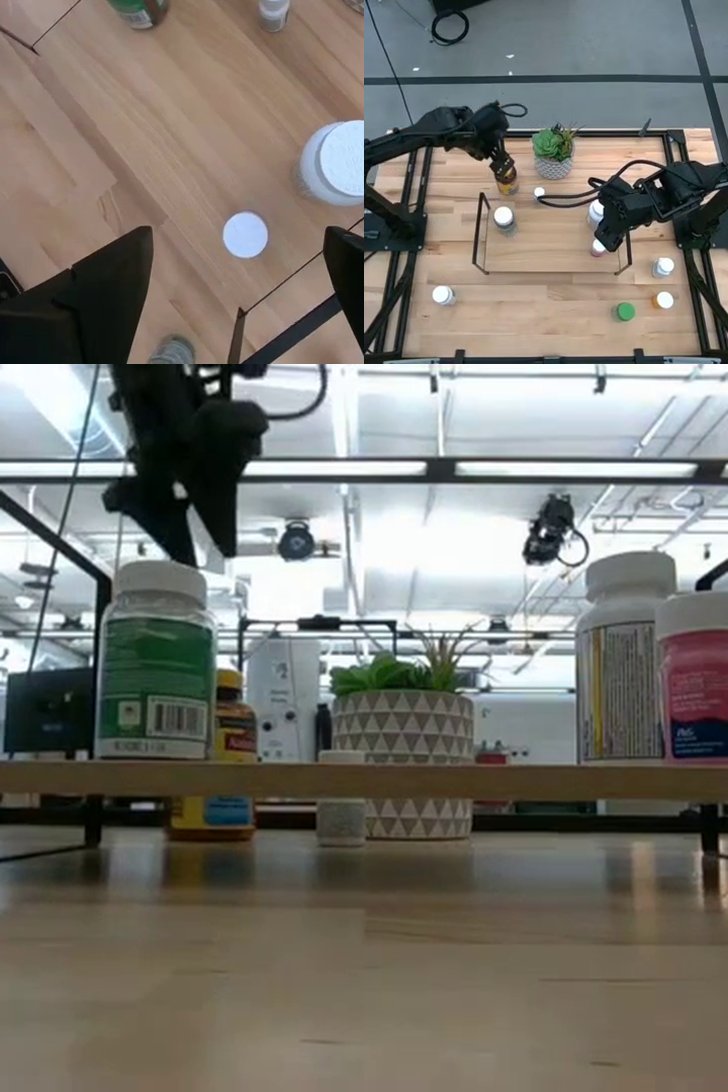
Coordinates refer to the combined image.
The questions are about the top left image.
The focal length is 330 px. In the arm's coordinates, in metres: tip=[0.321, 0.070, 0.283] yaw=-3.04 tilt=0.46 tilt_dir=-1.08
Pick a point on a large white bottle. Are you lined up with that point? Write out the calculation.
Large white bottle: pixel (349, 162)
Where the gripper would land: (263, 217)
Offset right in the image: about 0.059 m
Offset up in the image: about 0.039 m
Image right, in the arm's axes = (cos(yaw), sin(yaw)) = (cos(-3.04), sin(-3.04)) = (-0.995, -0.101)
Image up, in the arm's axes = (-sin(yaw), cos(yaw)) = (0.101, -0.995)
Move = offset right * image right + offset up * image up = 0.059 * (-0.995, -0.101) + 0.039 * (0.101, -0.995) = (-0.055, -0.045) m
New position = tip + move = (0.321, 0.070) + (-0.055, -0.045) = (0.266, 0.025) m
Distance to move = sqrt((-0.055)^2 + (-0.045)^2) = 0.071 m
Lined up (within 0.02 m)? 0.071 >= 0.02, so no
